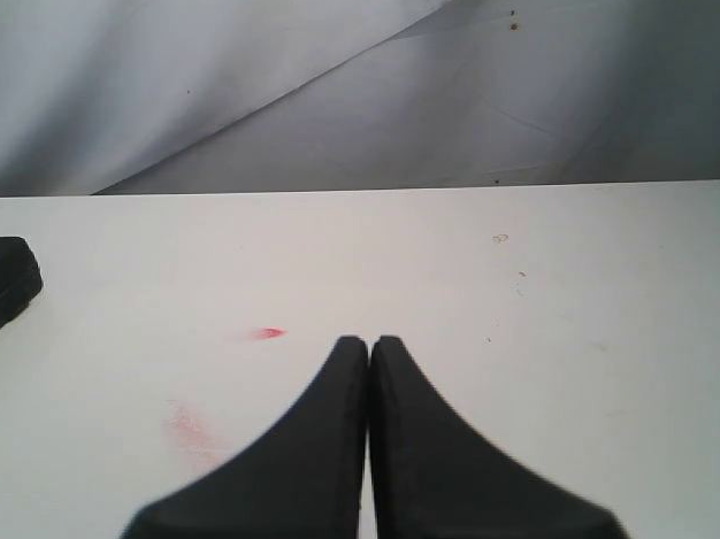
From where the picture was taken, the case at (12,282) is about 0.478 meters away.
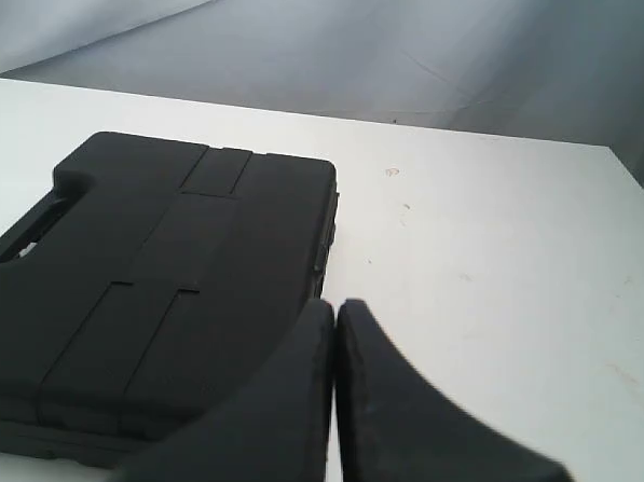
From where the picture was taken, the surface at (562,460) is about 0.304 meters away.
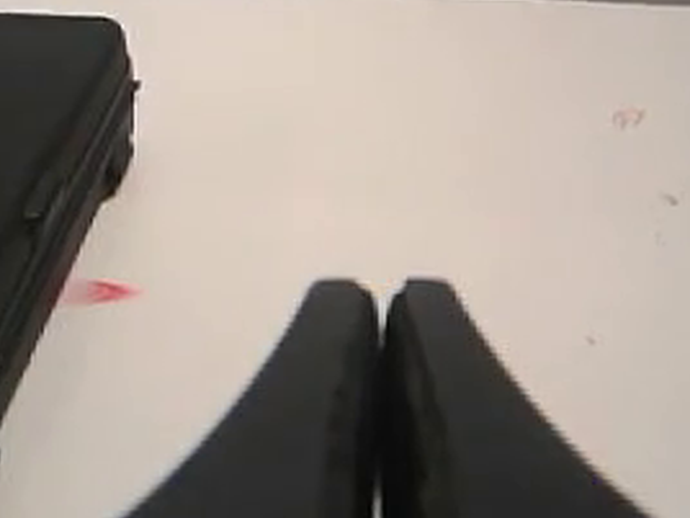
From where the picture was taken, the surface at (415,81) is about 0.595 meters away.
